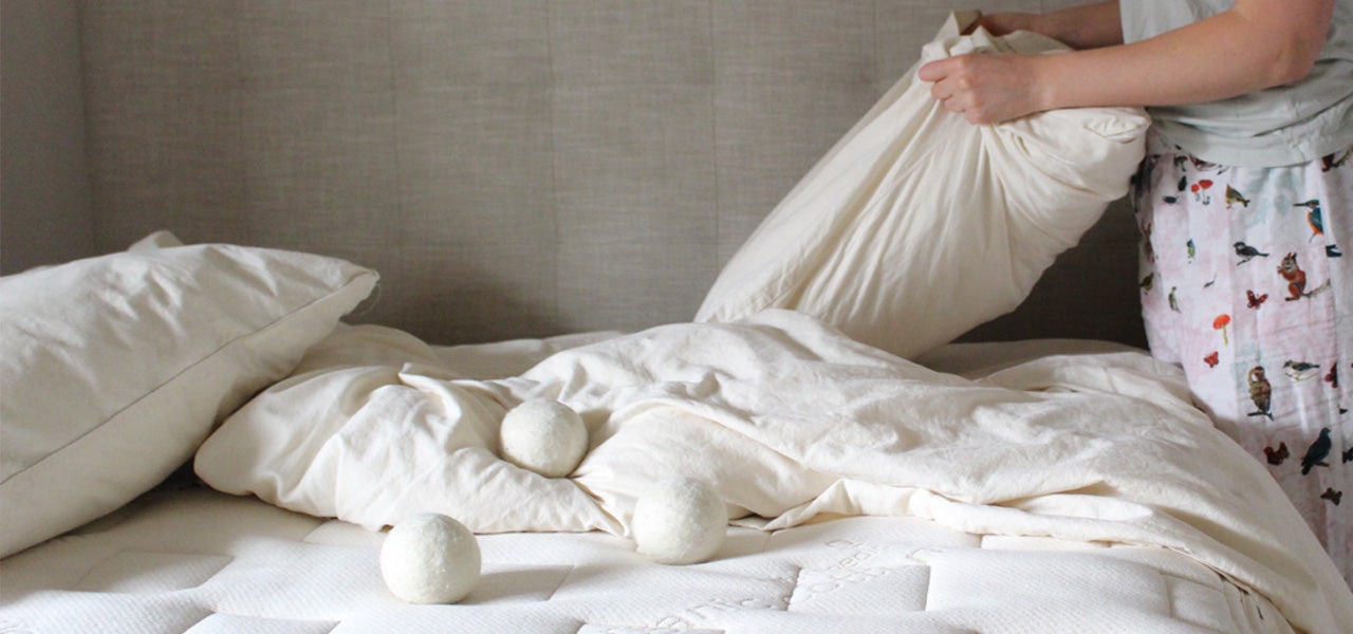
How broad is the white felted ball at column 430, row 560? Answer: 0.08m
So which is further, the white pillow at column 931, row 213 or the white felted ball at column 430, row 560? Answer: the white pillow
For the log: distance between the white pillow at column 931, row 213 and the white felted ball at column 430, row 560? Answer: 0.74m
